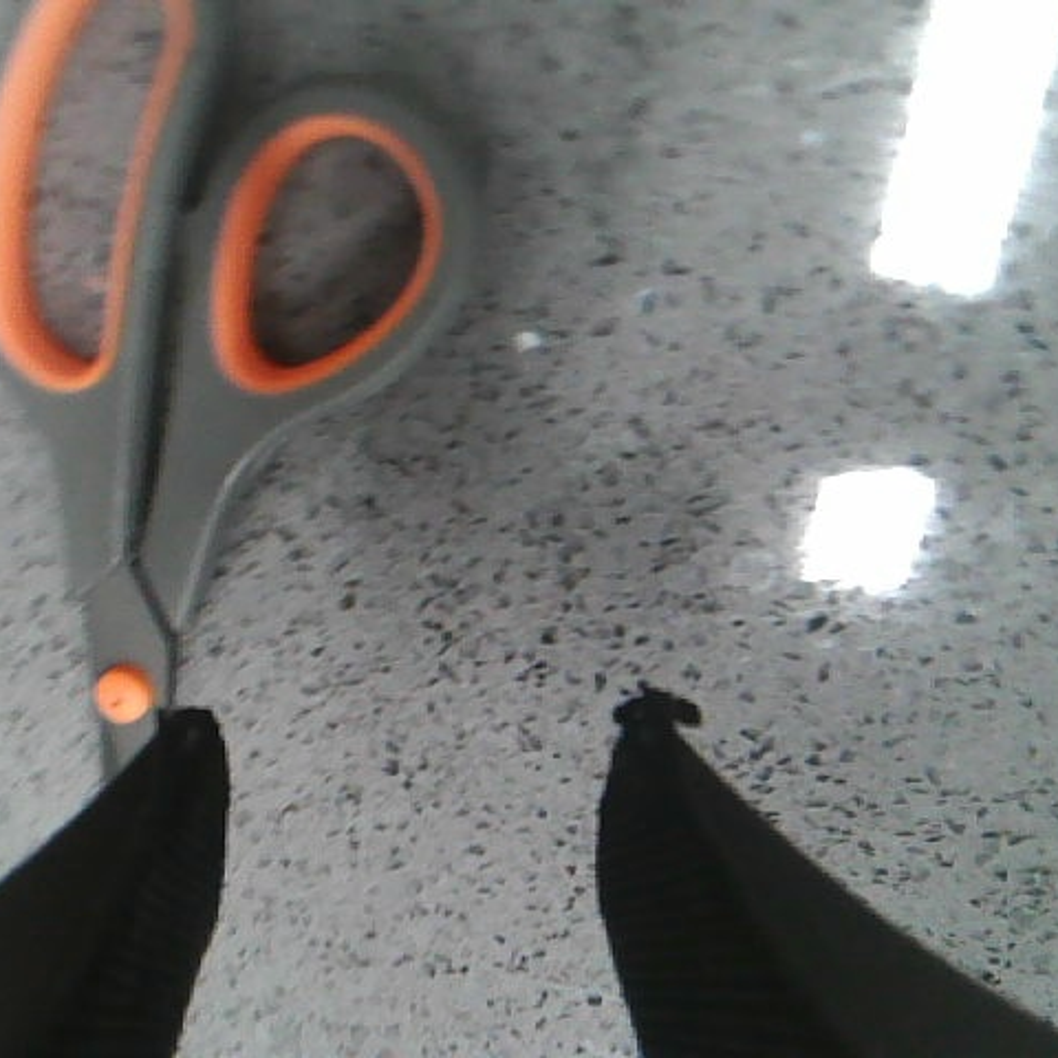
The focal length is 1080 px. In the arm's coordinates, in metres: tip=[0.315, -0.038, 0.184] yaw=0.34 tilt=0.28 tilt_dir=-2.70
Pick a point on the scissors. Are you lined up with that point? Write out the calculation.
Scissors: pixel (159, 419)
Spot straight below the gripper: (521, 547)
Error right in the picture ~ -0.059 m
Error up in the picture ~ 0.017 m
Picture right, in the arm's axes = (cos(yaw), sin(yaw)) = (cos(0.34), sin(0.34)) = (0.943, 0.333)
Picture up, in the arm's axes = (-sin(yaw), cos(yaw)) = (-0.333, 0.943)
Move = error right * picture right + error up * picture up = -0.059 * (0.943, 0.333) + 0.017 * (-0.333, 0.943) = (-0.061, -0.004) m
Goal = tip + move = (0.315, -0.038) + (-0.061, -0.004) = (0.254, -0.042) m
Distance to move = sqrt((-0.061)**2 + (-0.004)**2) = 0.061 m
Lined up (within 0.02 m)? 0.061 >= 0.02, so no
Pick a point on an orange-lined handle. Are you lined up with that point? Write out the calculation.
Orange-lined handle: pixel (247, 364)
Spot straight below the gripper: (521, 547)
Error right in the picture ~ -0.044 m
Error up in the picture ~ 0.027 m
Picture right, in the arm's axes = (cos(yaw), sin(yaw)) = (cos(0.34), sin(0.34)) = (0.943, 0.333)
Picture up, in the arm's axes = (-sin(yaw), cos(yaw)) = (-0.333, 0.943)
Move = error right * picture right + error up * picture up = -0.044 * (0.943, 0.333) + 0.027 * (-0.333, 0.943) = (-0.050, 0.011) m
Goal = tip + move = (0.315, -0.038) + (-0.050, 0.011) = (0.265, -0.027) m
Distance to move = sqrt((-0.050)**2 + 0.011**2) = 0.051 m
Lined up (within 0.02 m)? 0.051 >= 0.02, so no
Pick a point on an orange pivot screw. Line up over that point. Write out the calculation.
Orange pivot screw: pixel (124, 695)
Spot straight below the gripper: (521, 547)
Error right in the picture ~ -0.066 m
Error up in the picture ~ -0.035 m
Picture right, in the arm's axes = (cos(yaw), sin(yaw)) = (cos(0.34), sin(0.34)) = (0.943, 0.333)
Picture up, in the arm's axes = (-sin(yaw), cos(yaw)) = (-0.333, 0.943)
Move = error right * picture right + error up * picture up = -0.066 * (0.943, 0.333) + (-0.035) * (-0.333, 0.943) = (-0.051, -0.055) m
Goal = tip + move = (0.315, -0.038) + (-0.051, -0.055) = (0.264, -0.093) m
Distance to move = sqrt((-0.051)**2 + (-0.055)**2) = 0.075 m
Lined up before the move (within 0.02 m)? 0.075 >= 0.02, so no
